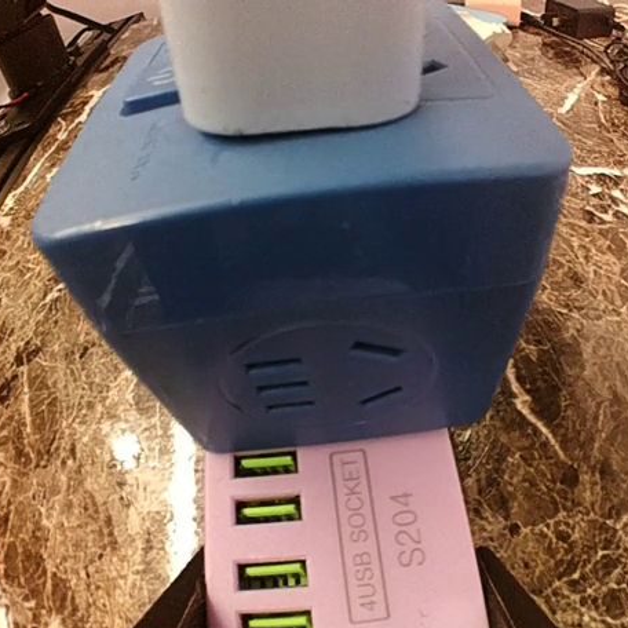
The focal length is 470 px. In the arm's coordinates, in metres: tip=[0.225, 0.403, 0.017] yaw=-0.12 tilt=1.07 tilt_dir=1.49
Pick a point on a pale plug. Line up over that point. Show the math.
Pale plug: at (292, 57)
Spot straight below the gripper: (348, 571)
Gap right in the picture ≈ 0.001 m
Gap up in the picture ≈ 0.044 m
Picture right, in the arm's axes = (cos(yaw), sin(yaw)) = (cos(-0.12), sin(-0.12)) = (0.993, -0.120)
Picture up, in the arm's axes = (-sin(yaw), cos(yaw)) = (0.120, 0.993)
Move = gap right × picture right + gap up × picture up = 0.001 × (0.993, -0.120) + 0.044 × (0.120, 0.993) = (0.006, 0.044) m
New position = tip + move = (0.225, 0.403) + (0.006, 0.044) = (0.231, 0.447) m
Length of the move = √(0.006² + 0.044²) = 0.044 m
Lined up already (within 0.02 m)? 0.044 ≥ 0.02, so no
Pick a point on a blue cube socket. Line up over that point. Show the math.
Blue cube socket: at (306, 263)
Spot straight below the gripper: (348, 571)
Gap right in the picture ≈ 0.000 m
Gap up in the picture ≈ 0.029 m
Picture right, in the arm's axes = (cos(yaw), sin(yaw)) = (cos(-0.12), sin(-0.12)) = (0.993, -0.120)
Picture up, in the arm's axes = (-sin(yaw), cos(yaw)) = (0.120, 0.993)
Move = gap right × picture right + gap up × picture up = 0.000 × (0.993, -0.120) + 0.029 × (0.120, 0.993) = (0.003, 0.029) m
New position = tip + move = (0.225, 0.403) + (0.003, 0.029) = (0.228, 0.432) m
Length of the move = √(0.003² + 0.029²) = 0.029 m
Lined up already (within 0.02 m)? 0.029 ≥ 0.02, so no
